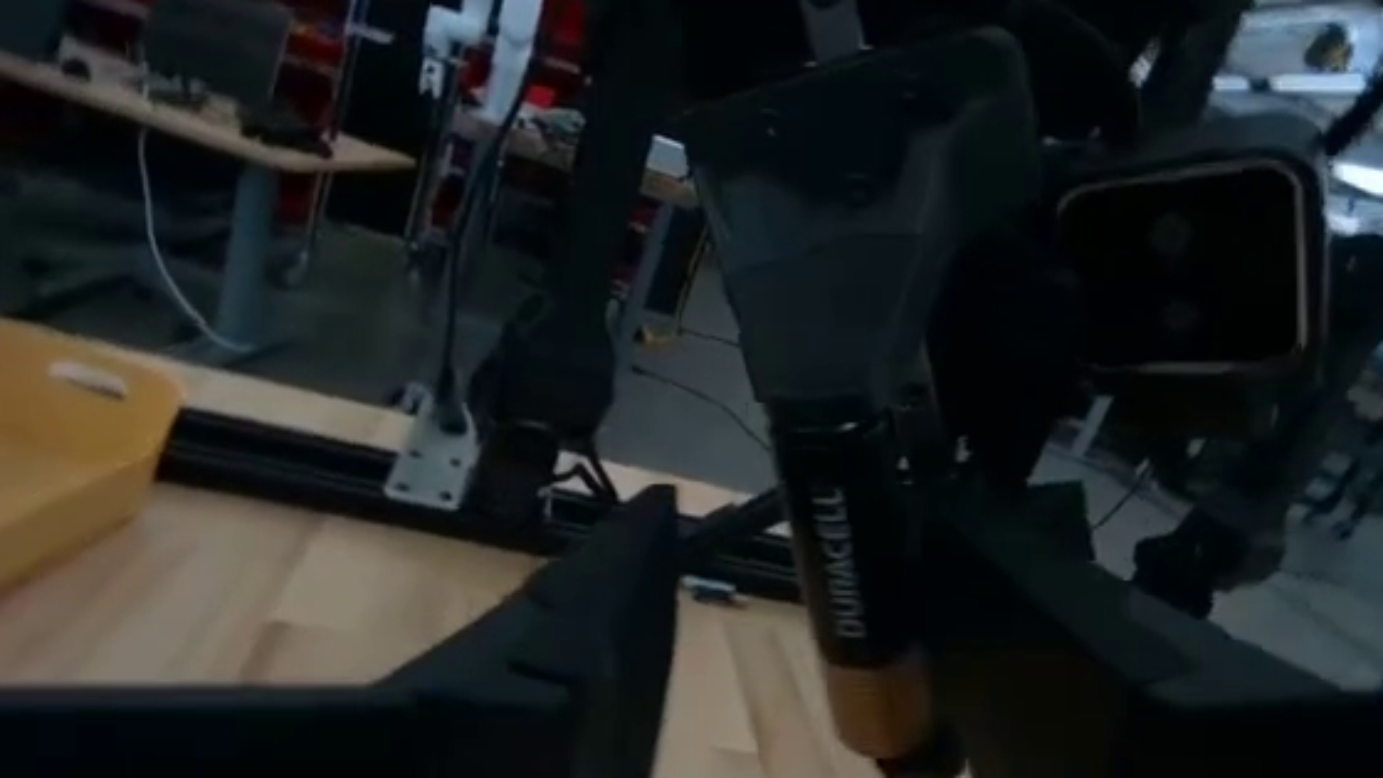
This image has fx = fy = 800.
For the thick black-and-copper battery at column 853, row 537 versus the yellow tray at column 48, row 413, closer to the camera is the thick black-and-copper battery.
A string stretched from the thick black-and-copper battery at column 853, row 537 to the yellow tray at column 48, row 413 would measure 57 cm.
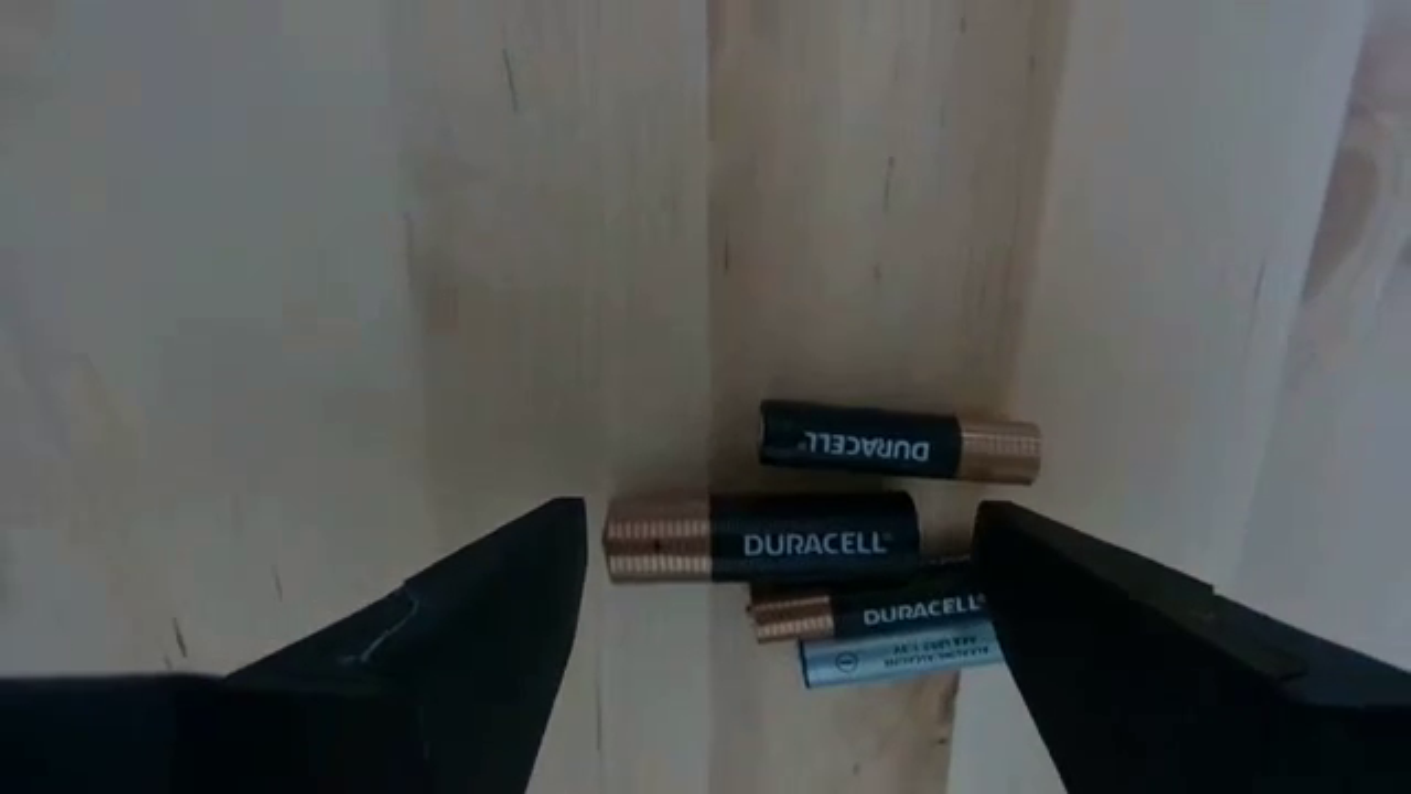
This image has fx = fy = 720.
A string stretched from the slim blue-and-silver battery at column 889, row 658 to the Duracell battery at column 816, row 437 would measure 4 cm.
